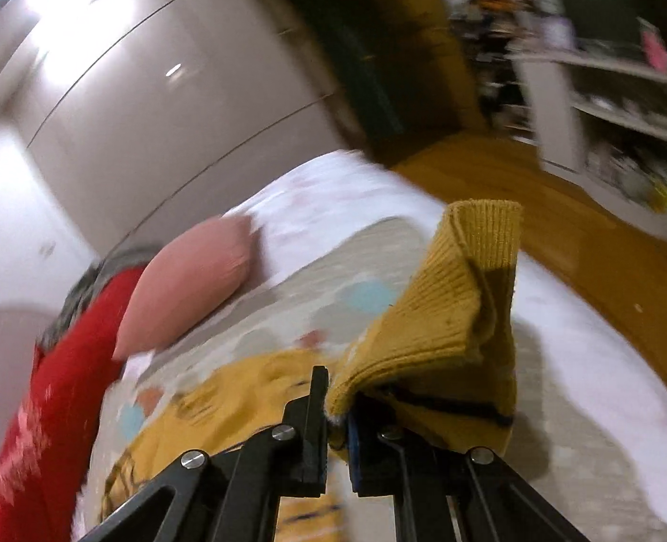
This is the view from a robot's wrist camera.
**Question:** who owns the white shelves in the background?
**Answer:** i can't tell from the photo who owns them.

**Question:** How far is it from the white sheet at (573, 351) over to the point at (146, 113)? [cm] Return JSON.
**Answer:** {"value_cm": 232.2}

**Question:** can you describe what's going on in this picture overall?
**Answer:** a black two-fingered gripper is holding up a piece of mustard yellow knit fabric over a bed, with more yellow clothing lying on the bed below. there's a pink cushion and some red fabric off to the left. in the background you can see a wooden-looking floor and white shelves full of assorted stuff.

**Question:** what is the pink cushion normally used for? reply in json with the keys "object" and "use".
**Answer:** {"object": "pink cushion", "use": "resting or supporting your head or back"}

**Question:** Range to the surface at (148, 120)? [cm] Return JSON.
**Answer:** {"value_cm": 154.6}

